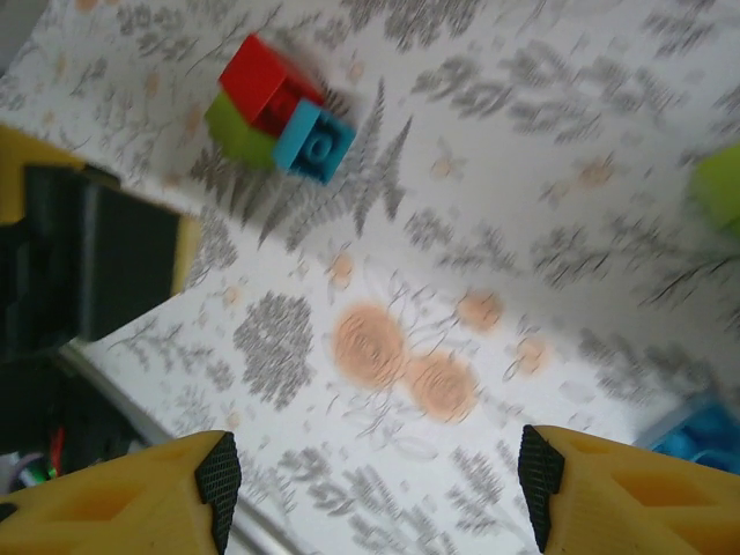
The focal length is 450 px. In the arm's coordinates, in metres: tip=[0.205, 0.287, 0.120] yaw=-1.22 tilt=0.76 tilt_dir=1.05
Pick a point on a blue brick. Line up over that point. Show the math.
Blue brick: pixel (315, 141)
Spot straight below the gripper: (511, 388)
Gap right in the image: about -0.078 m
Gap up in the image: about 0.113 m
Image right, in the arm's axes = (cos(yaw), sin(yaw)) = (cos(-1.22), sin(-1.22)) = (0.344, -0.939)
Image up, in the arm's axes = (-sin(yaw), cos(yaw)) = (0.939, 0.344)
Move = gap right * image right + gap up * image up = -0.078 * (0.344, -0.939) + 0.113 * (0.939, 0.344) = (0.079, 0.112) m
Target = tip + move = (0.205, 0.287) + (0.079, 0.112) = (0.284, 0.399) m
Length of the move = sqrt(0.079^2 + 0.112^2) = 0.137 m
Lined up to begin with (within 0.02 m)? 0.137 >= 0.02, so no
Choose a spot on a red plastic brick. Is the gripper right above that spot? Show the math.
Red plastic brick: pixel (263, 83)
Spot straight below the gripper: (511, 388)
Gap right in the image: about -0.102 m
Gap up in the image: about 0.145 m
Image right, in the arm's axes = (cos(yaw), sin(yaw)) = (cos(-1.22), sin(-1.22)) = (0.344, -0.939)
Image up, in the arm's axes = (-sin(yaw), cos(yaw)) = (0.939, 0.344)
Move = gap right * image right + gap up * image up = -0.102 * (0.344, -0.939) + 0.145 * (0.939, 0.344) = (0.101, 0.146) m
Target = tip + move = (0.205, 0.287) + (0.101, 0.146) = (0.306, 0.433) m
Length of the move = sqrt(0.101^2 + 0.146^2) = 0.178 m
Lined up (within 0.02 m)? 0.178 >= 0.02, so no
